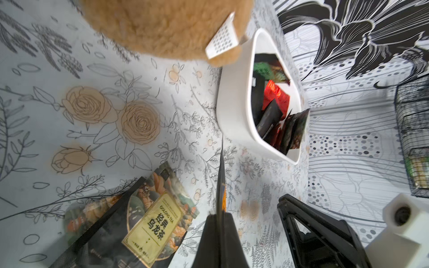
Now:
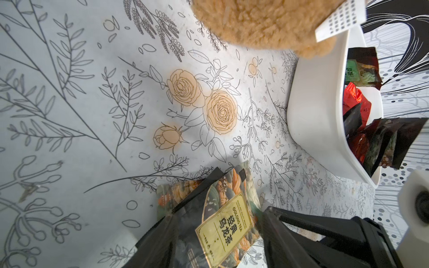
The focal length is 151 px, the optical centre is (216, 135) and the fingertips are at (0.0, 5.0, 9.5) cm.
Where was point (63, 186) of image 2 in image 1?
out of view
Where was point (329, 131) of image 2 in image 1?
[244, 128]
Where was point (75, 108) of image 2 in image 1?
out of view
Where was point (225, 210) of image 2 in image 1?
[152, 211]
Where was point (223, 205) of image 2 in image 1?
[148, 208]
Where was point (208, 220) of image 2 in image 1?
[134, 227]
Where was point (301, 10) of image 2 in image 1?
[187, 32]
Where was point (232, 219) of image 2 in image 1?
[161, 217]
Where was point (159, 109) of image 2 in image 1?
[55, 132]
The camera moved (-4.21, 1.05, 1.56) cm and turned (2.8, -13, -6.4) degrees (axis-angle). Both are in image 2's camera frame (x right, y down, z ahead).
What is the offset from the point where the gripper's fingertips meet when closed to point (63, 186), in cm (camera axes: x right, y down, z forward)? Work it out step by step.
Same point in image 1: out of view, so can't triangulate
Depth ≈ 8.0 cm
Right of the camera ≈ -8.2 cm
Down from the camera ≈ 2.5 cm
Offset = (right, down, depth) − fingertips = (-8.2, 2.5, 8.0) − (0.0, 5.0, 9.5) = (-8.2, -2.5, -1.5) cm
Is that point where the fingertips would close? no
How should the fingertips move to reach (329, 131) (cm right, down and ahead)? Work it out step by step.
Same point in image 1: (244, 128)
Lens distortion: small
With the camera's turn undone = (244, 128) rotated by (-2.8, 13, 6.4) degrees = (282, 141)
Parallax in x = 282 − 329 = -47 px
Pixels from centre = 282 − 216 = 66 px
Depth = (focal length × move right − pixels from centre × move ahead) ÷ parallax = (151 × (-4.21) − 66 × 1.56) ÷ (-47) = (-635.71 − 102.96) ÷ (-47) = -738.67 ÷ (-47) = 15.7 cm
Right of the camera = (x − centre x) × depth ÷ focal length = (329 − 216) × 15.7 ÷ 151 = 11.7 cm
Down from the camera = (y − centre y) × depth ÷ focal length = (131 − 135) × 15.7 ÷ 151 = -0.4 cm
Offset = (right, down, depth) − fingertips = (11.7, -0.4, 15.7) − (0.0, 5.0, 9.5) = (11.7, -5.4, 6.2) cm
Is that point where the fingertips would close? no
